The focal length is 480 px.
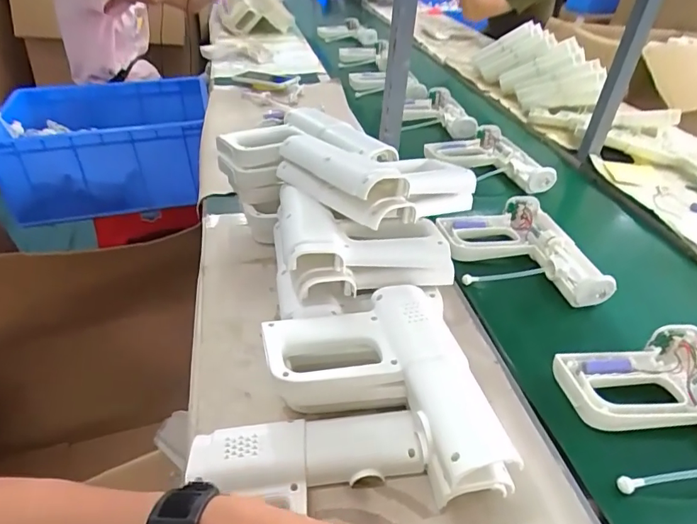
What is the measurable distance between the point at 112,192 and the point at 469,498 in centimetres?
117.1

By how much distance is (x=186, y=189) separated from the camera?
1316 millimetres

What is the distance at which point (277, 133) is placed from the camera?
702 millimetres

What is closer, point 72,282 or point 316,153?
point 316,153

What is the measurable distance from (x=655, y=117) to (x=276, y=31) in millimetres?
1354

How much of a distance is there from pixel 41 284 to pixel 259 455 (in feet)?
2.698

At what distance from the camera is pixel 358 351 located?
490 mm

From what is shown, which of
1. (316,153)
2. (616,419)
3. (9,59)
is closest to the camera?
(616,419)

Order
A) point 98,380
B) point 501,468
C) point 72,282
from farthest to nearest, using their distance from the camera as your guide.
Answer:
1. point 98,380
2. point 72,282
3. point 501,468

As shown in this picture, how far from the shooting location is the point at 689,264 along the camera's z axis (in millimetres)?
748

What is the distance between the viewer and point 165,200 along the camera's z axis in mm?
1314

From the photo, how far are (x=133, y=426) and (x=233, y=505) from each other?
1.147 m

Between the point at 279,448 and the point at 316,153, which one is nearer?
the point at 279,448

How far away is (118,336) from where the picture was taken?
118.4 cm

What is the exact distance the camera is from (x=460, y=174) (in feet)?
2.007

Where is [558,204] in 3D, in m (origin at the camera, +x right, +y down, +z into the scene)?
(0.477, -0.130, 1.084)

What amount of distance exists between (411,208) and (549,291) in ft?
0.846

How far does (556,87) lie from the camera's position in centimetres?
116.4

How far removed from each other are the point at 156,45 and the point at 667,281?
180.0 cm

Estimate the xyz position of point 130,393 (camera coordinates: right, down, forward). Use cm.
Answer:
(-57.3, 34.5, 125.8)

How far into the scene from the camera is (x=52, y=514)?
0.317m

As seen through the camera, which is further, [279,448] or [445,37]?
[445,37]

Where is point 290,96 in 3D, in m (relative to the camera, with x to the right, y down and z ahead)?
(-0.147, -0.417, 1.210)
